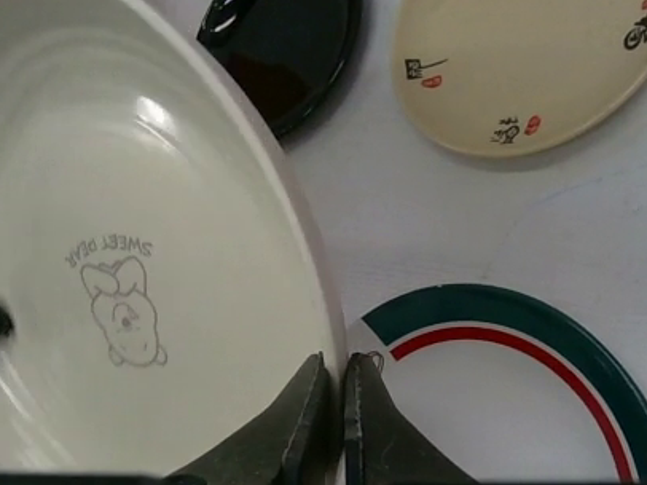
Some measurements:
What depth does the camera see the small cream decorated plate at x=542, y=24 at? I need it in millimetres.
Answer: 313 millimetres
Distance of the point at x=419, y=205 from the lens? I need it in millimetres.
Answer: 338 millimetres
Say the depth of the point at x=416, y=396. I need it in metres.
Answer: 0.310 metres
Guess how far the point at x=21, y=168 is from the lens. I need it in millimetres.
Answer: 213 millimetres
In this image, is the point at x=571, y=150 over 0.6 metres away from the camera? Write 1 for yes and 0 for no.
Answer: 0
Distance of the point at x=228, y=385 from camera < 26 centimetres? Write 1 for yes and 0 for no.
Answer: 1
